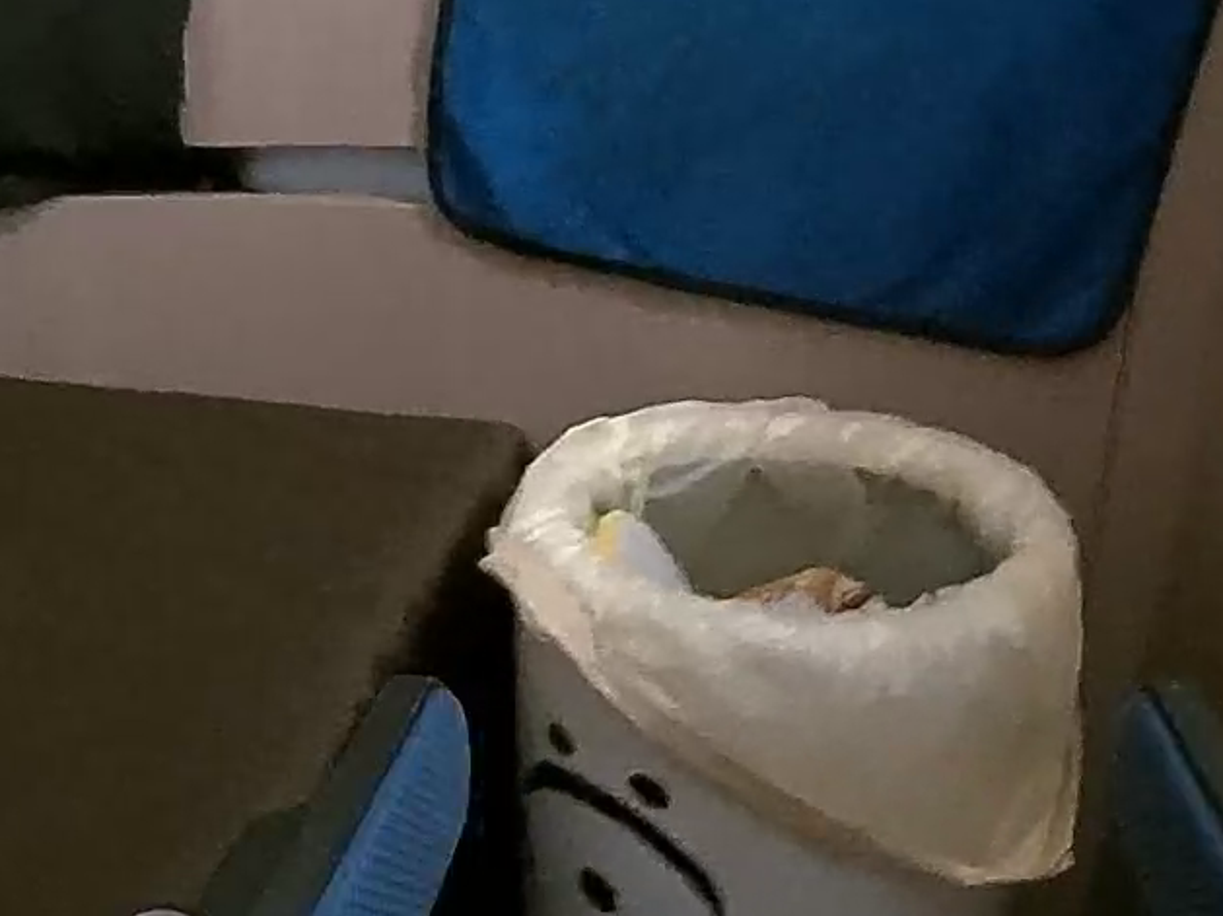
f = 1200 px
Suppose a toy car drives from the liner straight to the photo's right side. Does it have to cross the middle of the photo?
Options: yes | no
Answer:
no
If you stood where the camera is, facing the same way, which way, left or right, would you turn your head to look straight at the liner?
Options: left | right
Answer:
right
